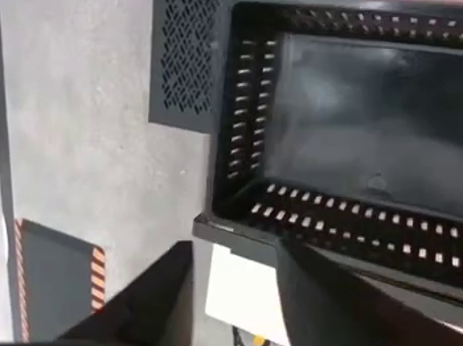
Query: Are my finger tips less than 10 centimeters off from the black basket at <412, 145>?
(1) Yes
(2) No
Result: 2
